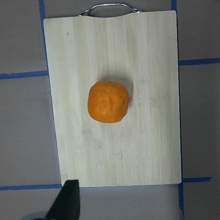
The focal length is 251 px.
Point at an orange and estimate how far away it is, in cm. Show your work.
Position in the image: (108, 102)
Edge pixels: (106, 122), (111, 81)
Size in pixels = sqrt((111 - 106)^2 + (122 - 81)^2) = 41 px
Actual size: about 7.1 cm
Distance from the camera = focal length * actual size / size in pixels = 251 * 7.1 / 41 = 43.5 cm
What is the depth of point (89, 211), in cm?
52.8
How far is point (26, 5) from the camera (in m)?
0.459
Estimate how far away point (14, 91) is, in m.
0.488
